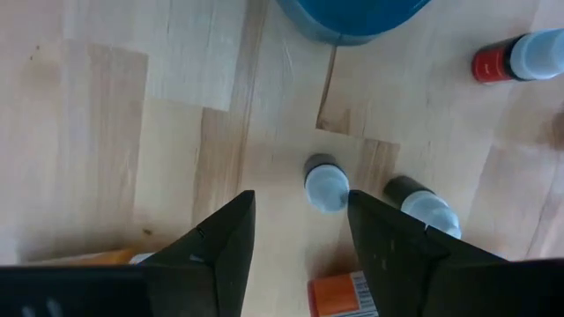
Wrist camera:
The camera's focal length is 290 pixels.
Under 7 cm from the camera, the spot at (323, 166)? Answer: No
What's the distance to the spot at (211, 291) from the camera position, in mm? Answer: 56 mm.
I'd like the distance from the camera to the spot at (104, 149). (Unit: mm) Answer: 150 mm or so.
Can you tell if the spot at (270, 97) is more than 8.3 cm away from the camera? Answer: Yes
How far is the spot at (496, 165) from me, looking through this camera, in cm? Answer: Close to 14.3 cm.
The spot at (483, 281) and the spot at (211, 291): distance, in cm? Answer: Straight line: 4.9 cm.
